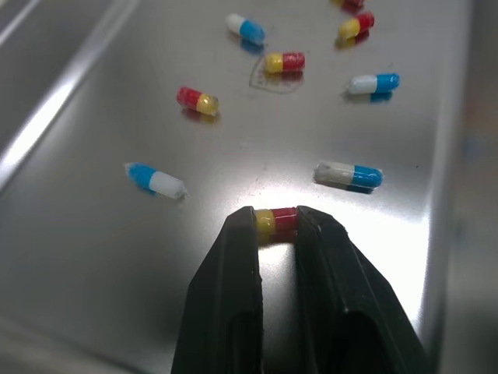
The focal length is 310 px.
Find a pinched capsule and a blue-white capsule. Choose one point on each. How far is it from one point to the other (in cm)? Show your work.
Pinched capsule: at (206, 104), depth ≈ 12.6 cm
Blue-white capsule: at (244, 27), depth ≈ 14.3 cm
Offset across the image ≈ 4.3 cm
Depth offset = 14.3 - 12.6 = 1.7 cm
Straight-line distance = √(offset across the image² + depth offset²) = √(4.3² + 1.7²) = 4.6 cm
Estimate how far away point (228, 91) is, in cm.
13.4
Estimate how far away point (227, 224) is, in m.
0.088
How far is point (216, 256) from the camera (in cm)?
7.5
